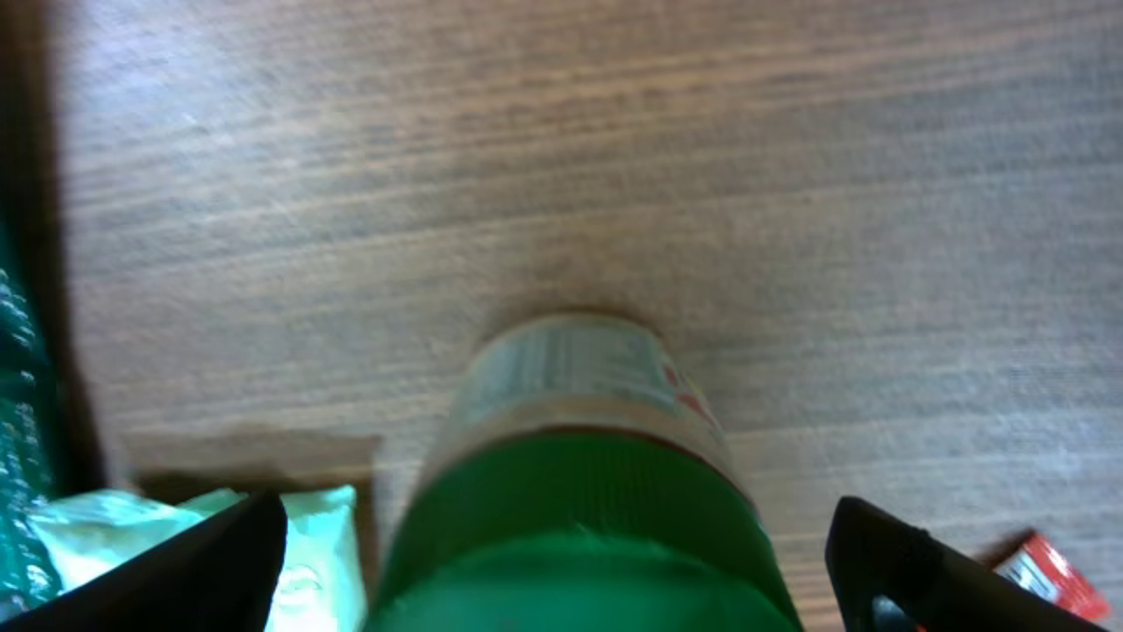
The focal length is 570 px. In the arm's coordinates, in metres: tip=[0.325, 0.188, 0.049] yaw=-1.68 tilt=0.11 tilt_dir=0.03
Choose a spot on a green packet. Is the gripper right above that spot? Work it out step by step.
Green packet: pixel (99, 527)
Spot straight below the gripper: (560, 374)
Error right in the picture ~ -0.123 m
Error up in the picture ~ -0.039 m
Picture right, in the arm's axes = (cos(yaw), sin(yaw)) = (cos(-1.68), sin(-1.68)) = (-0.109, -0.994)
Picture up, in the arm's axes = (-sin(yaw), cos(yaw)) = (0.994, -0.109)
Move = error right * picture right + error up * picture up = -0.123 * (-0.109, -0.994) + (-0.039) * (0.994, -0.109) = (-0.025, 0.127) m
New position = tip + move = (0.325, 0.188) + (-0.025, 0.127) = (0.300, 0.315) m
Length of the move = sqrt((-0.025)**2 + 0.127**2) = 0.129 m
Lined up (within 0.02 m)? 0.129 >= 0.02, so no
